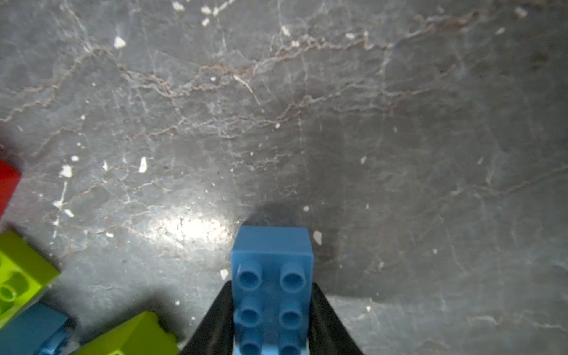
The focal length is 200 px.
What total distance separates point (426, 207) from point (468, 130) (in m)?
0.03

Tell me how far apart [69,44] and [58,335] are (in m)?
0.14

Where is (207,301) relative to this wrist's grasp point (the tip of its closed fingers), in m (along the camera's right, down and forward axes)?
(-0.034, 0.011, 0.012)

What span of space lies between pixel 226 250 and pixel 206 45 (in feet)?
0.27

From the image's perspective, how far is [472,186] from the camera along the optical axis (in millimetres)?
83

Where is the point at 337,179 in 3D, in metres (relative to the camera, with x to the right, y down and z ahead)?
(0.028, 0.001, 0.086)

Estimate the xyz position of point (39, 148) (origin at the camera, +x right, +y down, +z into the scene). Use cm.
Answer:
(-10.5, -1.3, 8.9)

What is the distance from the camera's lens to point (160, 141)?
0.280ft

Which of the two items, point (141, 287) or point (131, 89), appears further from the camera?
point (141, 287)

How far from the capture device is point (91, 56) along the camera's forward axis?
0.08 metres

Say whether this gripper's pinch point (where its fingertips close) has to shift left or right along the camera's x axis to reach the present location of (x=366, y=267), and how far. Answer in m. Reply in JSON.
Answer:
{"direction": "right", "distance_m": 0.047}

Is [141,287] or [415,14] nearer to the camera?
[415,14]

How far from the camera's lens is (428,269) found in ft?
0.31

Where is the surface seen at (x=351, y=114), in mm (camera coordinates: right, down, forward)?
(31, -24, 79)

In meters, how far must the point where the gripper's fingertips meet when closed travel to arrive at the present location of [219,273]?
0.03

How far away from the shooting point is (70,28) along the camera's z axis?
0.08m

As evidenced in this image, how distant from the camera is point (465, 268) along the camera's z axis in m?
0.09

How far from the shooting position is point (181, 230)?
9.6 centimetres

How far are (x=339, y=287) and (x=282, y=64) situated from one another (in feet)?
0.33

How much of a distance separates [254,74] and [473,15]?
0.08m

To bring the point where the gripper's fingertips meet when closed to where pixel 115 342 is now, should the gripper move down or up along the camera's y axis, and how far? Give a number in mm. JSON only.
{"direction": "down", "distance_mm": 23}

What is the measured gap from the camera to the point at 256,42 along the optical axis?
7.4 cm

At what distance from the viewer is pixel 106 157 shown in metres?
0.09

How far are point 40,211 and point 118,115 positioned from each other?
6.5cm

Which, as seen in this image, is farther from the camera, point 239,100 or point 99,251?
point 99,251
